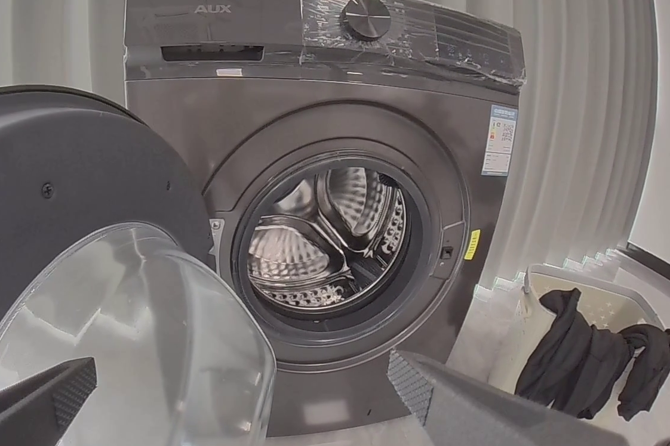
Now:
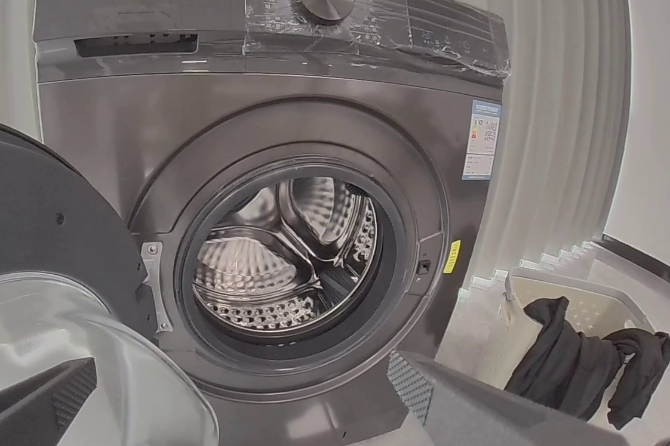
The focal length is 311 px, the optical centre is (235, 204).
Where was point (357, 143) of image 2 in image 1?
[391, 140]
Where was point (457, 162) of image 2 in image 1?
[477, 160]
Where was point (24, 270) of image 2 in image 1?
[145, 221]
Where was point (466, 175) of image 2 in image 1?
[485, 171]
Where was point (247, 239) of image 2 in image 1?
[286, 228]
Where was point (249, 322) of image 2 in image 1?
[286, 303]
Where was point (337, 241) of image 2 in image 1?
[368, 234]
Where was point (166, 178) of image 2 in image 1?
[228, 167]
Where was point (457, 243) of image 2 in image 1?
[476, 232]
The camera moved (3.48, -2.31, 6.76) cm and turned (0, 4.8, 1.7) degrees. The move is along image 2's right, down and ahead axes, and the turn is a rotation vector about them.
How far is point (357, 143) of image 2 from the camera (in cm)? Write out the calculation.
Same point in image 1: (391, 140)
Lens distortion: too large to triangulate
Depth ≈ 33.8 cm
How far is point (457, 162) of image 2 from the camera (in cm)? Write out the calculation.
Same point in image 1: (477, 160)
Lens distortion: too large to triangulate
Depth ≈ 35.9 cm
